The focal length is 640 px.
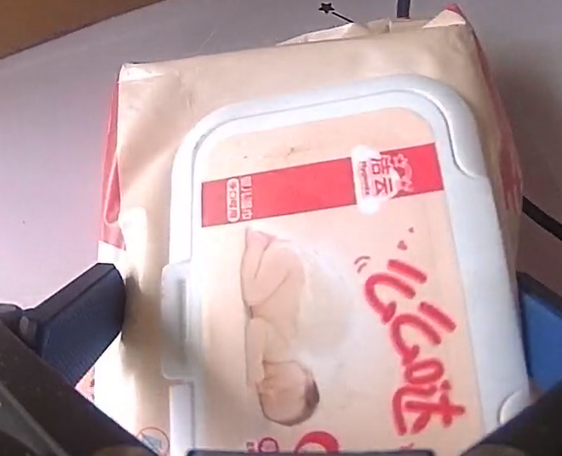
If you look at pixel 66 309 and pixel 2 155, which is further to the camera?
pixel 2 155

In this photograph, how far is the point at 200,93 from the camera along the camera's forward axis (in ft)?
0.487

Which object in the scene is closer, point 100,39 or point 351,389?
point 351,389

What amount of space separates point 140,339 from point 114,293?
1.1 cm

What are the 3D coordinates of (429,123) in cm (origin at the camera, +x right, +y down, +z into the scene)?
(3.2, -2.2, 13.4)

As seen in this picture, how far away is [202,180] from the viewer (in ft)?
0.460

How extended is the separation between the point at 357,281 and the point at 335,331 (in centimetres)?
1.1

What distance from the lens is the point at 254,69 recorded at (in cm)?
14.7

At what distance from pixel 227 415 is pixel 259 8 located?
0.165 metres

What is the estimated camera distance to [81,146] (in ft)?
0.703

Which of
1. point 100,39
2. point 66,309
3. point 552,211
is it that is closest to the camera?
point 66,309

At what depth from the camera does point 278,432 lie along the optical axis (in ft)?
0.398

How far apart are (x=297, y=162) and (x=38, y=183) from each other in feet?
0.375

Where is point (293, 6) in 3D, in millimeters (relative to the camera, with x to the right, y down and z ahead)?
(5, -86, 236)

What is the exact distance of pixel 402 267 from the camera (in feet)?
0.416

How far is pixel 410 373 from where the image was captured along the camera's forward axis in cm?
12.1

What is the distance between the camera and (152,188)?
144 millimetres

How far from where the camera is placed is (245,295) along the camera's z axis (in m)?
0.131

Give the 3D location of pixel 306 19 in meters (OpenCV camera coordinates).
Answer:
(0.009, -0.079, 0.234)

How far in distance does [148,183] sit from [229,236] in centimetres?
2.5

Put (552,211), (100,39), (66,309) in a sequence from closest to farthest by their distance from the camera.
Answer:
(66,309) → (552,211) → (100,39)

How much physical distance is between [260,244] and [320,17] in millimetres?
133
